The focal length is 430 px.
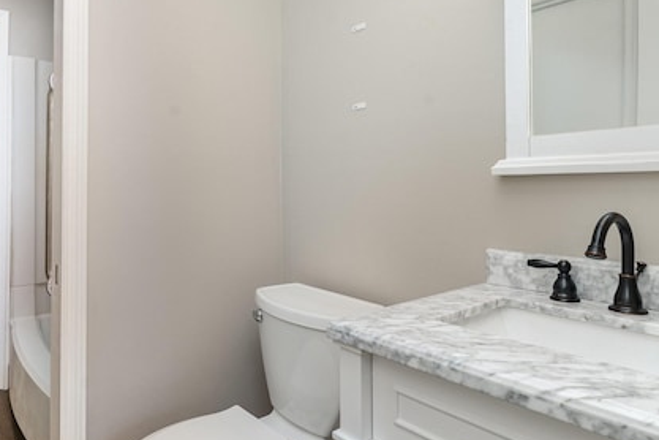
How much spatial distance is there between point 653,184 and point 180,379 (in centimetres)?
136

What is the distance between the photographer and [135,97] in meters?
1.28

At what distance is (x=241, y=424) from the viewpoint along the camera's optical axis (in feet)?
4.10

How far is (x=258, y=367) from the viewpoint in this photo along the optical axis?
64.1 inches

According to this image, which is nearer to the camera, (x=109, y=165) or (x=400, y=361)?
(x=400, y=361)

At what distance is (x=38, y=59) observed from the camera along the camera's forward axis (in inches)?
94.4

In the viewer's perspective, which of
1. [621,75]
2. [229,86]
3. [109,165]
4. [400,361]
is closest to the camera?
[400,361]

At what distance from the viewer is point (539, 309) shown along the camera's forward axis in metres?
0.99

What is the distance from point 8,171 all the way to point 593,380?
282 centimetres

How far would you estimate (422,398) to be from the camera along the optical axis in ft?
2.28

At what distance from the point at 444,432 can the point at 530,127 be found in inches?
29.7

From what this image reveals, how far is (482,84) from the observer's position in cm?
118

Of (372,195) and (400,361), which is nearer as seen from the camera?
(400,361)

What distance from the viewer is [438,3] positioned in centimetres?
126

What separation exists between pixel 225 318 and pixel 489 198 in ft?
3.11

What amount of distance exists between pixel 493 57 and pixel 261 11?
920mm

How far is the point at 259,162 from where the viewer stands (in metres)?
1.64

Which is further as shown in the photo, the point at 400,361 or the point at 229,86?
the point at 229,86

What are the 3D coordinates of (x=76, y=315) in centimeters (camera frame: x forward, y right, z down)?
(116, -73, 28)

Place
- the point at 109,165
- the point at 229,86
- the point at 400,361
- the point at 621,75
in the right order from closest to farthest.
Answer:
the point at 400,361 < the point at 621,75 < the point at 109,165 < the point at 229,86

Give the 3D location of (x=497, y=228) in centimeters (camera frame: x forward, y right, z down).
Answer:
(117, 41, 2)

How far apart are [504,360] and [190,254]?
1.07m

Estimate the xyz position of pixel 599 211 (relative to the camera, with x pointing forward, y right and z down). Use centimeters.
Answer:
(103, 57, -2)
